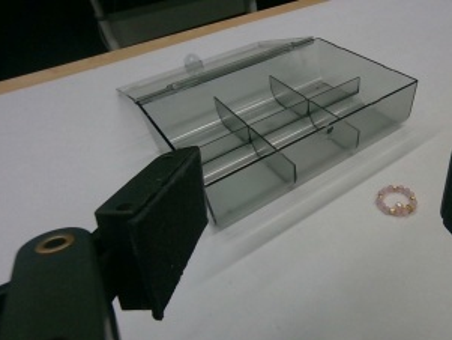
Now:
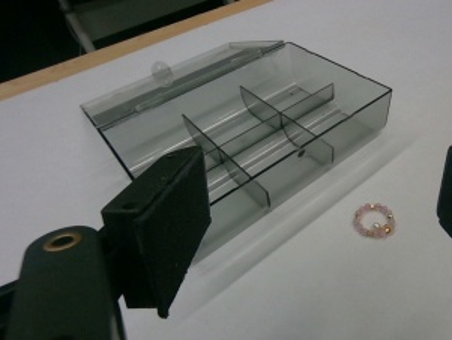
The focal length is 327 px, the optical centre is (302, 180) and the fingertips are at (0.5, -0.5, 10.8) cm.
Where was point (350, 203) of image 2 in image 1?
[373, 184]
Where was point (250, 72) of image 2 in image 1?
[279, 64]
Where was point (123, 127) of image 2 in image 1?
[161, 103]
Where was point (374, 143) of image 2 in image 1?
[397, 134]
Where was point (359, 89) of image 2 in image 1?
[385, 81]
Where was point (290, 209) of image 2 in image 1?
[315, 187]
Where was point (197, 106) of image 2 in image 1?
[229, 92]
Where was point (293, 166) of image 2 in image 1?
[319, 145]
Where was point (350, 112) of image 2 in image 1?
[376, 99]
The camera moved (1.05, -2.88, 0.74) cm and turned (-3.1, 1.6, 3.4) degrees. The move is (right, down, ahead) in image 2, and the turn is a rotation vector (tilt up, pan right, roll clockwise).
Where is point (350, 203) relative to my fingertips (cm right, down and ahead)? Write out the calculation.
In image 1: (373, 184)
Lens distortion: small
Corrected for the turn = (373, 184) rotated by (3.1, -1.6, -3.4) degrees = (363, 162)
Shift in y = 162 − 203 = -41 px
Pixels from centre = 162 − 180 = -18 px
Depth = (focal length × move down − pixels from centre × move ahead) ÷ shift = (327 × (-2.88) − (-18) × 0.74) ÷ (-41) = (-941.76 − (-13.32)) ÷ (-41) = -928.44 ÷ (-41) = 22.6 cm
Right of the camera = (x − centre x) × depth ÷ focal length = (350 − 302) × 22.6 ÷ 327 = 3.3 cm
Down from the camera = (y − centre y) × depth ÷ focal length = (203 − 180) × 22.6 ÷ 327 = 1.6 cm
From the fingertips = (right, down, depth) − fingertips = (3.3, 1.6, 22.6) − (0.5, -0.5, 10.8) = (2.8, 2.1, 11.8) cm
Between the fingers? no
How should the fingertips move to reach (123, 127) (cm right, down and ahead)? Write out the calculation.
In image 1: (161, 103)
Lens distortion: small
Corrected for the turn = (161, 103) rotated by (3.1, -1.6, -3.4) degrees = (143, 92)
Shift in y = 92 − 127 = -35 px
Pixels from centre = 92 − 180 = -88 px
Depth = (focal length × move down − pixels from centre × move ahead) ÷ shift = (327 × (-2.88) − (-88) × 0.74) ÷ (-35) = (-941.76 − (-65.12)) ÷ (-35) = -876.64 ÷ (-35) = 25.0 cm
Right of the camera = (x − centre x) × depth ÷ focal length = (123 − 302) × 25.0 ÷ 327 = -13.7 cm
Down from the camera = (y − centre y) × depth ÷ focal length = (127 − 180) × 25.0 ÷ 327 = -4.1 cm
From the fingertips = (right, down, depth) − fingertips = (-13.7, -4.1, 25.0) − (0.5, -0.5, 10.8) = (-14.2, -3.6, 14.2) cm
Between the fingers? no
